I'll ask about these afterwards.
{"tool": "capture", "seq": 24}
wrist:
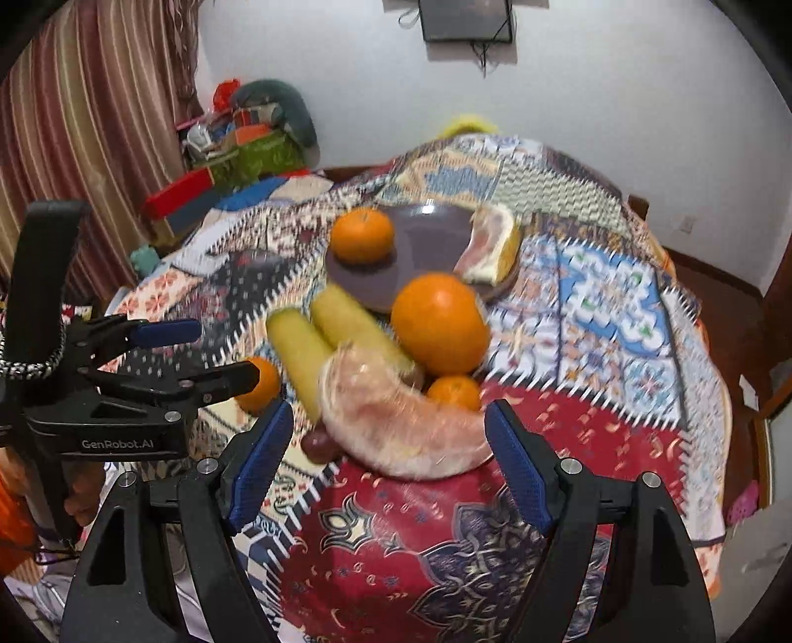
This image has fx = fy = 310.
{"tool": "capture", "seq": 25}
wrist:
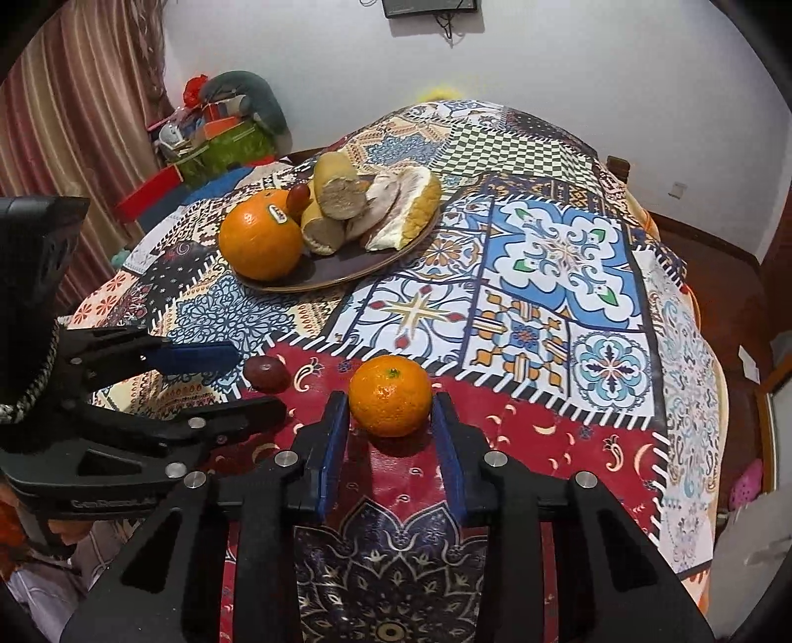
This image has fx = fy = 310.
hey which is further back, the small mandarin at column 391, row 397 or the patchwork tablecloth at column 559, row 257 the patchwork tablecloth
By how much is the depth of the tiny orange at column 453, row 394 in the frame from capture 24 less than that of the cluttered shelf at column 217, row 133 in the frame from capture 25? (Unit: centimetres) 98.9 centimetres
